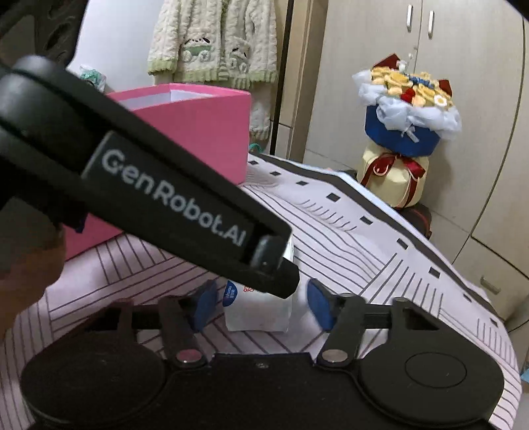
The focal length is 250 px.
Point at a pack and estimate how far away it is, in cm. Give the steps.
Location: (258, 314)
Endpoints: (222, 303), (289, 319)
Span in the image = sqrt((289 - 222)^2 + (319 - 303)^2) = 69 px
Real span ≈ 4.0 cm
Depth = focal length * real span / span in the image = 250 * 4.0 / 69 = 14.5 cm
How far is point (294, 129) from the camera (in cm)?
109.6
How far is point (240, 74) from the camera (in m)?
0.904
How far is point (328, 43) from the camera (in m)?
0.678
